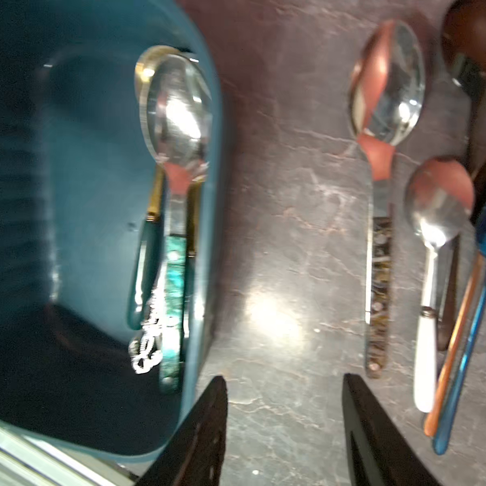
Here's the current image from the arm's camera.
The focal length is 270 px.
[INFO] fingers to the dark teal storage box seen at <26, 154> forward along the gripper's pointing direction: 13.1cm
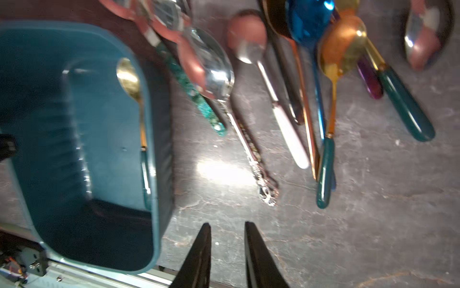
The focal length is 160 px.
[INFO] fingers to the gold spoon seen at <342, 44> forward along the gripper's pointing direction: 10.5cm
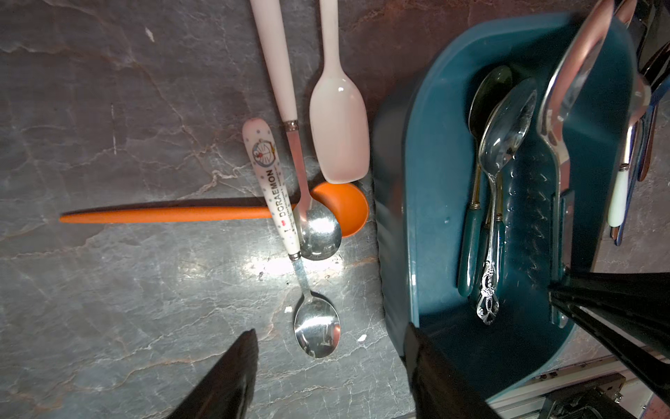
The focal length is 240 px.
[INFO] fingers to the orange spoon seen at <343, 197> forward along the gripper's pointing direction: 8.4cm
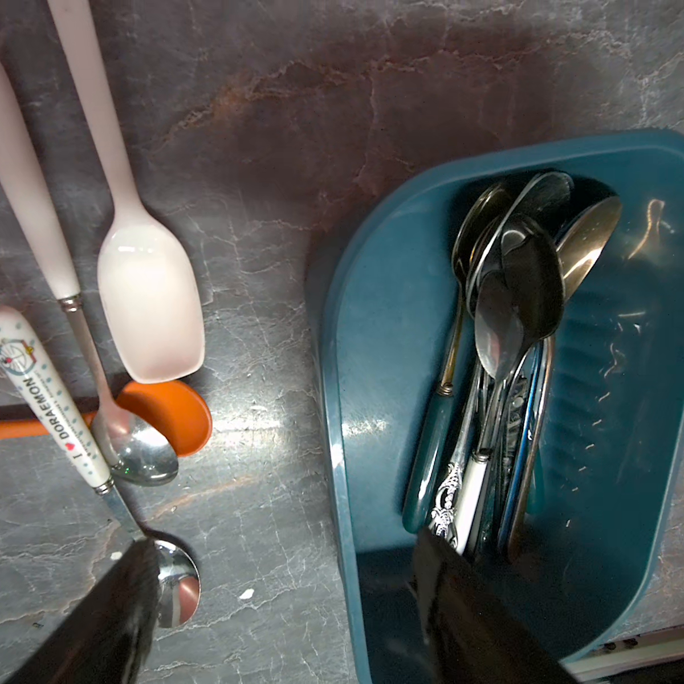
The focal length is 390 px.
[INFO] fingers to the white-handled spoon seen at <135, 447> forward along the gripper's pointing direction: 7.2cm
